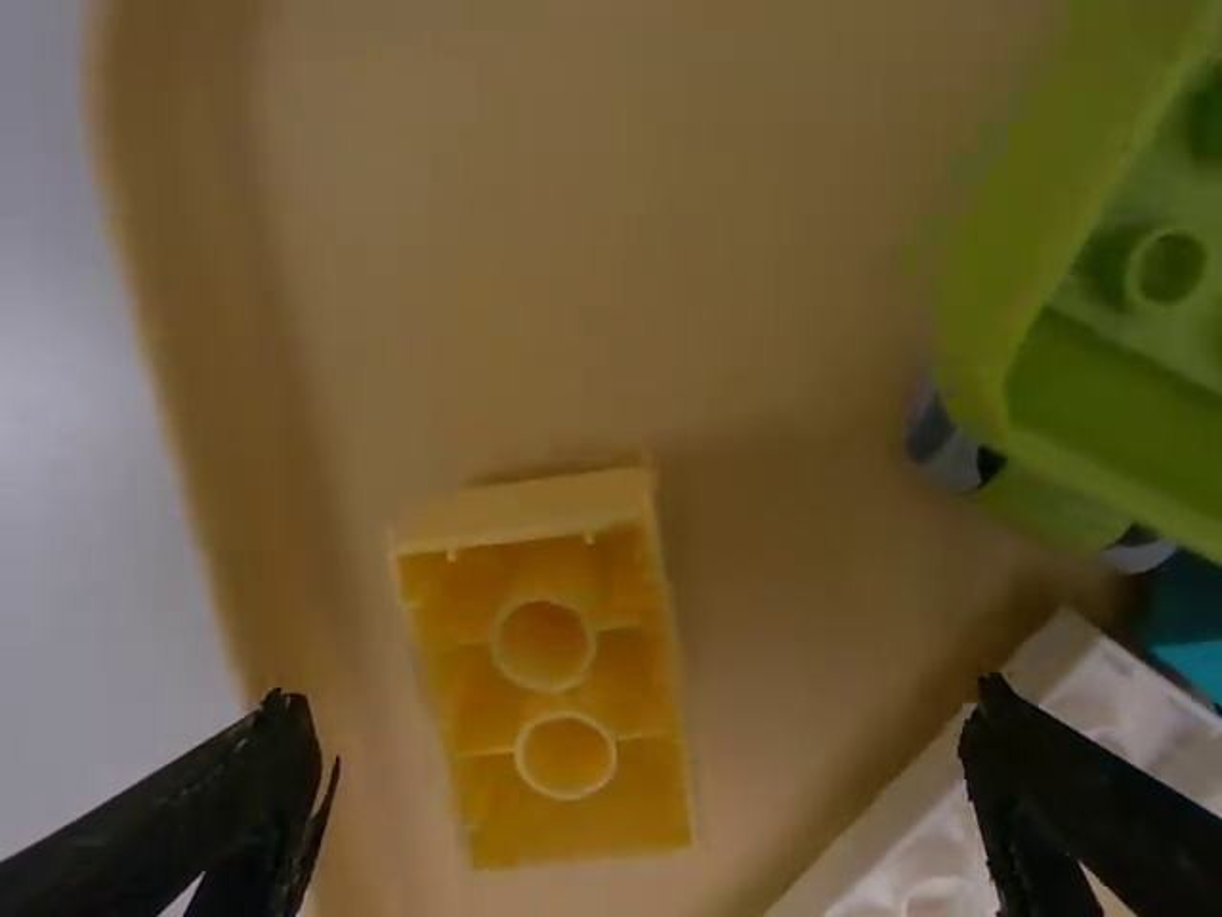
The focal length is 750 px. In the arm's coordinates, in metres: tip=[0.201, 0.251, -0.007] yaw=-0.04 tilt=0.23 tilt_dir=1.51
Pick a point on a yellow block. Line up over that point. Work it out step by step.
Yellow block: pixel (545, 660)
Going straight down, the gripper lands at: (630, 710)
Error right in the picture: about -0.011 m
Error up in the picture: about 0.008 m
Picture right, in the arm's axes = (cos(yaw), sin(yaw)) = (cos(-0.04), sin(-0.04)) = (0.999, -0.040)
Picture up, in the arm's axes = (-sin(yaw), cos(yaw)) = (0.040, 0.999)
Move = error right * picture right + error up * picture up = -0.011 * (0.999, -0.040) + 0.008 * (0.040, 0.999) = (-0.011, 0.008) m
Goal = tip + move = (0.201, 0.251) + (-0.011, 0.008) = (0.190, 0.259) m
Distance to move = sqrt((-0.011)^2 + 0.008^2) = 0.014 m
Lined up to begin with (within 0.02 m)? 0.014 < 0.02, so yes
